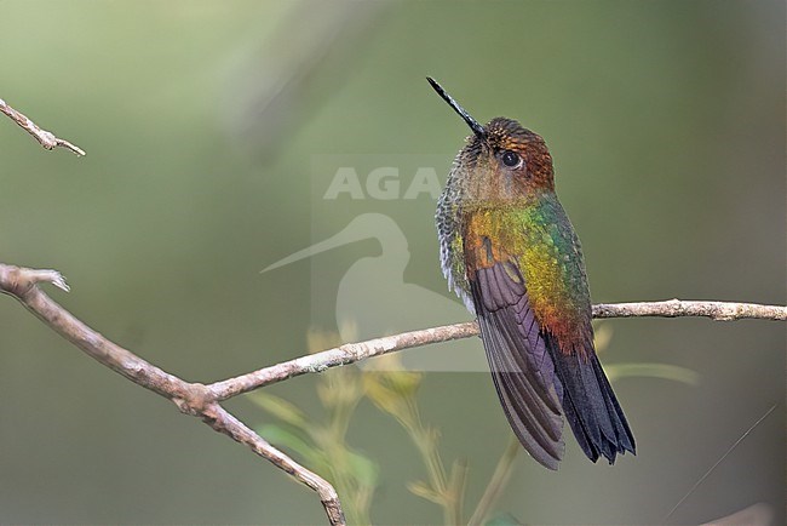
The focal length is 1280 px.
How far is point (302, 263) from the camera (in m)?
0.340
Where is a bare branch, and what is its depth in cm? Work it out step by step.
Pixel: (340, 358)
Opposite edges: (210, 389), (476, 324)
Size in the image = √((476 − 210)² + (389 − 324)²) = 274 px
True size ≈ 6.1 cm
Depth = focal length × true size / size in the image = 1280 × 6.1 / 274 = 28.5 cm
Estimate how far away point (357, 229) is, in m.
0.334
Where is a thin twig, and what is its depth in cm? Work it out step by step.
Pixel: (690, 309)
Opposite edges: (593, 309), (785, 312)
Size in the image = √((785 − 593)² + (312 − 309)²) = 192 px
True size ≈ 4.8 cm
Depth = focal length × true size / size in the image = 1280 × 4.8 / 192 = 32.0 cm
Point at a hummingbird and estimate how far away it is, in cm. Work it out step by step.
Pixel: (528, 292)
Opposite edges: (430, 78), (593, 459)
Size in the image = √((593 − 430)² + (459 − 78)²) = 414 px
True size ≈ 10.2 cm
Depth = focal length × true size / size in the image = 1280 × 10.2 / 414 = 31.5 cm
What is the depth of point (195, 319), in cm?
33.6
